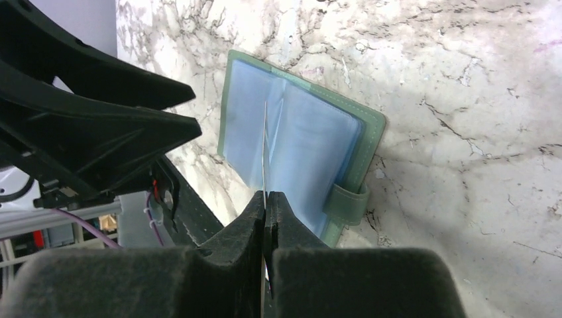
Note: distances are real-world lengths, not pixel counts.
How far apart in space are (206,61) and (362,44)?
19.2 centimetres

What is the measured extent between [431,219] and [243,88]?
17.1 cm

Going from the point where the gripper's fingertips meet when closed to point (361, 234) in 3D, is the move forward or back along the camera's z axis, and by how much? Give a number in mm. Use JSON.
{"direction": "forward", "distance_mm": 31}

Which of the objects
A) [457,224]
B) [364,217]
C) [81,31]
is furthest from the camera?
[81,31]

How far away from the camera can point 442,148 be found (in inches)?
5.40

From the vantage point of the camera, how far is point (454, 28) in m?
0.13

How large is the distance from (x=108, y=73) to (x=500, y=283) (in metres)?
0.26

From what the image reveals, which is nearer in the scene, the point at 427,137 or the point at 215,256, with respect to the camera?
the point at 215,256

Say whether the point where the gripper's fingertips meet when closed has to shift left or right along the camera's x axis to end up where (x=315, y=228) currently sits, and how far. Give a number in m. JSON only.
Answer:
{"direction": "right", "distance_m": 0.029}

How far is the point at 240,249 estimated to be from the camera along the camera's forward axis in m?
0.07

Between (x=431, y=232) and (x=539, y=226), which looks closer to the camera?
(x=539, y=226)

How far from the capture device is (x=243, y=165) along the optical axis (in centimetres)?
26.0

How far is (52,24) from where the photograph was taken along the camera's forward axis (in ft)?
0.59

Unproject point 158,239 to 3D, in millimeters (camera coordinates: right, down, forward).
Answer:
(-231, 145, 527)

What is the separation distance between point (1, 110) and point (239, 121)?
0.15m

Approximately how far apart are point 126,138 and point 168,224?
31.9 centimetres

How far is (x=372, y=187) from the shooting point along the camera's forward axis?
0.17m

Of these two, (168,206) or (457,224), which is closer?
(457,224)

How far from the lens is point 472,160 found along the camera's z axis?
128mm

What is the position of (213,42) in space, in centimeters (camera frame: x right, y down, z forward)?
(-6.9, -11.8, 28.6)

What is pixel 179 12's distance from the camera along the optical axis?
33.6cm

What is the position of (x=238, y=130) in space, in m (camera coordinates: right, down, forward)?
(-0.040, -0.027, 0.256)

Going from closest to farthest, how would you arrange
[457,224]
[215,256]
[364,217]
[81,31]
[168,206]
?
[215,256] < [457,224] < [364,217] < [168,206] < [81,31]

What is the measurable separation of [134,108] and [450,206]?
0.18 metres

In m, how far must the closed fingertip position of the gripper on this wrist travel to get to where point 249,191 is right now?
0.12

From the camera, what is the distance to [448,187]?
0.451 ft

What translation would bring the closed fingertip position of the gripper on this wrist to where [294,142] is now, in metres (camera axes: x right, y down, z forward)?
(0.015, -0.031, 0.051)
